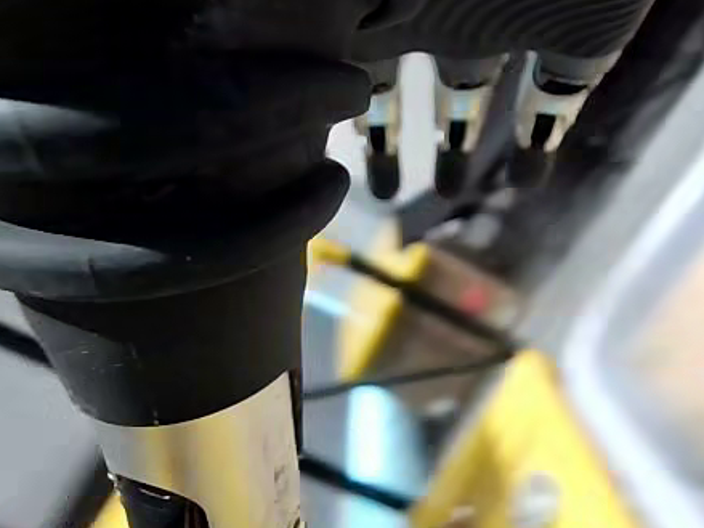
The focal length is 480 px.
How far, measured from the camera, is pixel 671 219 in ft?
1.025

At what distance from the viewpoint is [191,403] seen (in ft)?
0.232

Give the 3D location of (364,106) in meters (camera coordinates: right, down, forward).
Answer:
(0.002, -0.023, 0.071)

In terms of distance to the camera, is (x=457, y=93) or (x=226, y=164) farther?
(x=457, y=93)

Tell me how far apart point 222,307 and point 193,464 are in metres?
0.028

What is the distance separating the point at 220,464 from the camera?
7.7 cm

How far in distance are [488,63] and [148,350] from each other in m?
0.098

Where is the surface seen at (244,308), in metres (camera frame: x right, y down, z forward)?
(-0.014, 0.006, 0.067)

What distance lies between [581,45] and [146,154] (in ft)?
0.257

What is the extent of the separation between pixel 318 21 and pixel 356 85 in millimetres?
12

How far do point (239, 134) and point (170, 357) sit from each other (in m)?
0.031

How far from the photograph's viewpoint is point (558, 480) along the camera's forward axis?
2.186 ft

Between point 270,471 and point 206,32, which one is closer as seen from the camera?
point 206,32

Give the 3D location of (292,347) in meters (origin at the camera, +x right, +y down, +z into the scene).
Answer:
(-0.009, 0.013, 0.079)

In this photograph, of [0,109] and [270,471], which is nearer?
[0,109]

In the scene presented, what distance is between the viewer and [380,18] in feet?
0.219

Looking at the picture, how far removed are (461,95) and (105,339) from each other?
0.106 meters

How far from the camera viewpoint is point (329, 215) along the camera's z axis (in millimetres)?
70

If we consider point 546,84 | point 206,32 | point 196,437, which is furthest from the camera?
point 546,84

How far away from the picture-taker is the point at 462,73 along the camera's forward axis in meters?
0.118

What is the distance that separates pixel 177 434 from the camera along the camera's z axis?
72 mm

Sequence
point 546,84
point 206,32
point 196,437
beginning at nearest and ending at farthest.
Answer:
point 206,32 < point 196,437 < point 546,84

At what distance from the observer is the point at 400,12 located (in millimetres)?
66
